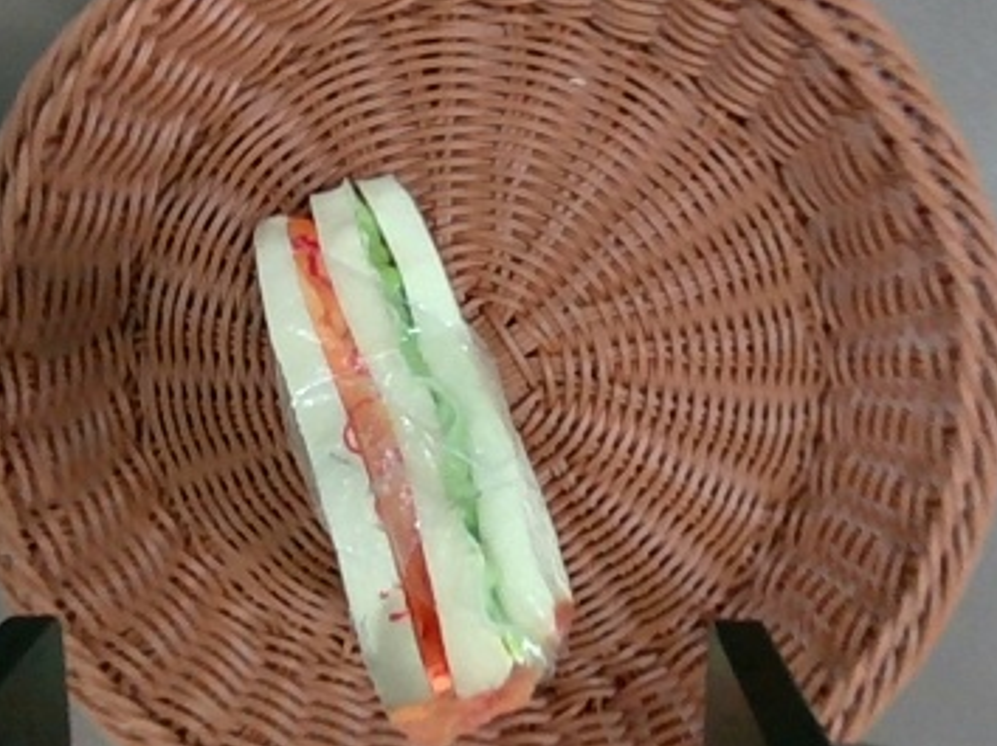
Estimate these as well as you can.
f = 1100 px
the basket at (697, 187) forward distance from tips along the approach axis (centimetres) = 17.3
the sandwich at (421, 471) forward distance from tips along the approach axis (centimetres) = 10.0
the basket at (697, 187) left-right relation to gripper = right
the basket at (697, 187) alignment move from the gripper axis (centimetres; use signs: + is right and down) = 7.9, -5.4
